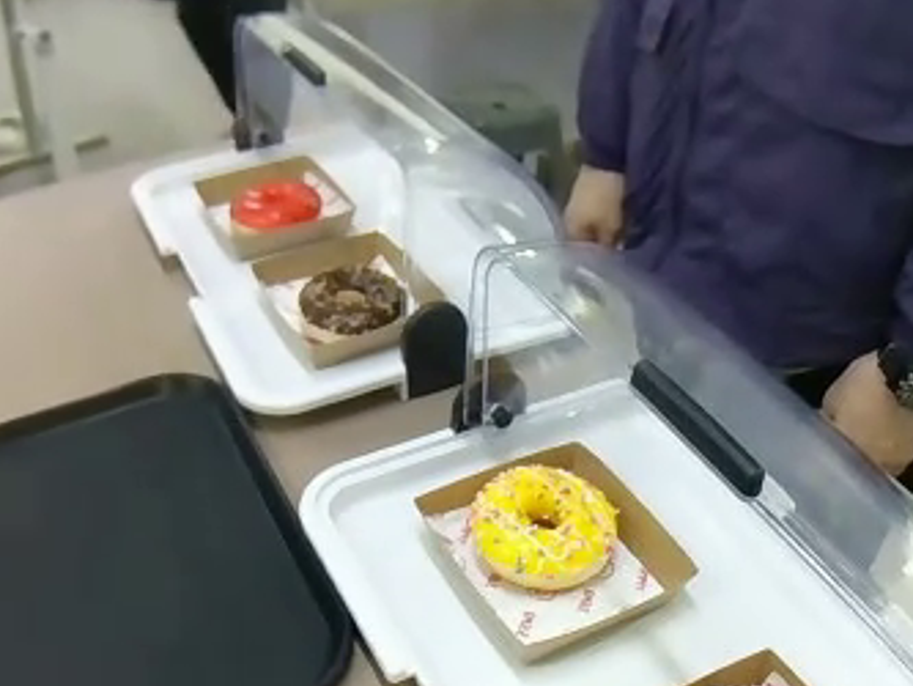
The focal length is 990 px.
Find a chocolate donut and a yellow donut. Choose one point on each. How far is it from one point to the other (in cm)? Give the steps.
Chocolate donut: at (346, 303), depth ≈ 81.2 cm
Yellow donut: at (541, 522), depth ≈ 63.9 cm
Gap in the image plane ≈ 23.1 cm
Depth gap = 81.2 - 63.9 = 17.3 cm
Total distance = sqrt(gap in the image plane^2 + depth gap^2) = sqrt(23.1^2 + 17.3^2) = 28.9 cm
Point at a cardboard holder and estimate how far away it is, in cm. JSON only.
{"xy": [645, 536], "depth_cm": 63.3}
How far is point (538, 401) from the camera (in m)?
0.72
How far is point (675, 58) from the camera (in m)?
0.75
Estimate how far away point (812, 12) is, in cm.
60.6
